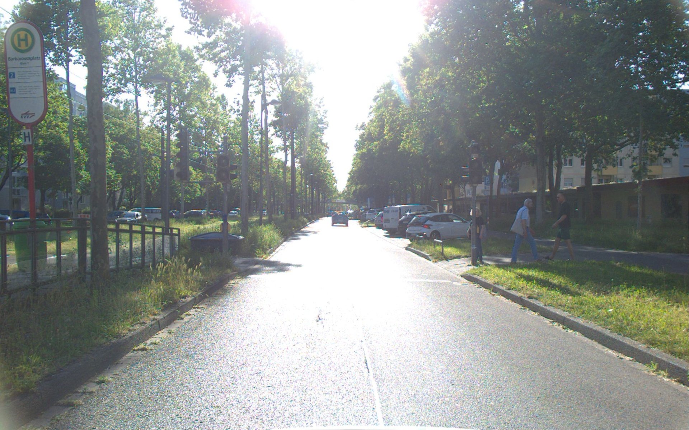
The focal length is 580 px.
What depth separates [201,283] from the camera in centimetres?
1025

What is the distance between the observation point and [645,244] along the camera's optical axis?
65.2 ft

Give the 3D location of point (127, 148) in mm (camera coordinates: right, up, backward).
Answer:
(-28716, 7794, -74789)

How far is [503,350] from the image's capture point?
21.1ft

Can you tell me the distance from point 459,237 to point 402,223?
8898 millimetres

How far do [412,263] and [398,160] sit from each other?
50082 mm

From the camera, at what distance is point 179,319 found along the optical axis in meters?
8.00

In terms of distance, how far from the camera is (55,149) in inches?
1955

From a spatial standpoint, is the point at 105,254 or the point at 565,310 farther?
the point at 565,310

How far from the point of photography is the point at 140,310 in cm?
729

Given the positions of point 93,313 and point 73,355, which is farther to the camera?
point 93,313

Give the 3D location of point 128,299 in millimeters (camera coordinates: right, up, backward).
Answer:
(-2905, -1102, -7594)

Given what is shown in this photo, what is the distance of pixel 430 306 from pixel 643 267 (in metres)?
6.08

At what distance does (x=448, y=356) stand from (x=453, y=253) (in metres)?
13.3

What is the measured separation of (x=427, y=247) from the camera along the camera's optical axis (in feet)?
71.2

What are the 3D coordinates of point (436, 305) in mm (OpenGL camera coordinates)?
(1459, -1509, -9794)

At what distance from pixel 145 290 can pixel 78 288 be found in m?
0.87

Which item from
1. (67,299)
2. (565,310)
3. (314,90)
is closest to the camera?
(67,299)

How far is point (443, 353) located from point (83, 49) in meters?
6.02

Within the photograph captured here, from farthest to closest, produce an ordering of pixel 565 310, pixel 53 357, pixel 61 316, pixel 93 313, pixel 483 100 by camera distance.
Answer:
pixel 483 100, pixel 565 310, pixel 93 313, pixel 61 316, pixel 53 357

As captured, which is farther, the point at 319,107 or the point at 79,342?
the point at 319,107

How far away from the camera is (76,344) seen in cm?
559

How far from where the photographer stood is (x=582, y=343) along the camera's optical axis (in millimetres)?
6937
